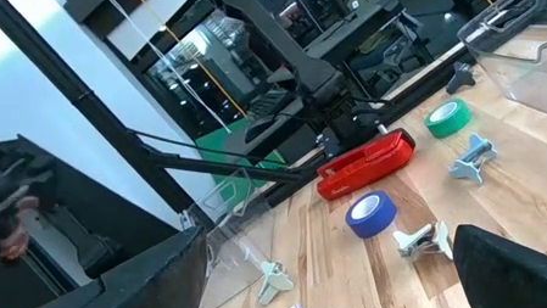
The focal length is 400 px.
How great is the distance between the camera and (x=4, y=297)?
8.552ft

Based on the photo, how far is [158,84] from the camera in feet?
12.08

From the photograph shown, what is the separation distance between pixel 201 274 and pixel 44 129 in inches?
140.54

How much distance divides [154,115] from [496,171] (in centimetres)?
352.6

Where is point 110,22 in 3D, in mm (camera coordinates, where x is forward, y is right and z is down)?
(3593, -1408, -1138)

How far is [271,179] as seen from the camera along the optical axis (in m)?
0.79

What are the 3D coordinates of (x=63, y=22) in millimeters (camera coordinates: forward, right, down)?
(3499, -1753, -1102)

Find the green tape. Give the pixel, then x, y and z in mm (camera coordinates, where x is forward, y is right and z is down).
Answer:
(447, 118), at (538, 242, -49)

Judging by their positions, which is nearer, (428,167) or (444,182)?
(444,182)

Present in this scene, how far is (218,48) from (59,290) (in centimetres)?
229.0

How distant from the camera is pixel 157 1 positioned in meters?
3.57

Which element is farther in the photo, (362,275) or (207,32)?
(207,32)

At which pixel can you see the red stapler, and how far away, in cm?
(366, 163), 58.8 cm

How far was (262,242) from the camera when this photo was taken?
69.8 centimetres

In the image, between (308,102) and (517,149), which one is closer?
(517,149)

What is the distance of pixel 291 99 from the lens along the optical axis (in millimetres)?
1350

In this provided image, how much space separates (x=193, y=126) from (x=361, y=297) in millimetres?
3478

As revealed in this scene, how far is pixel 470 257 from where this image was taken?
95mm

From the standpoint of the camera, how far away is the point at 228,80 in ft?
12.11
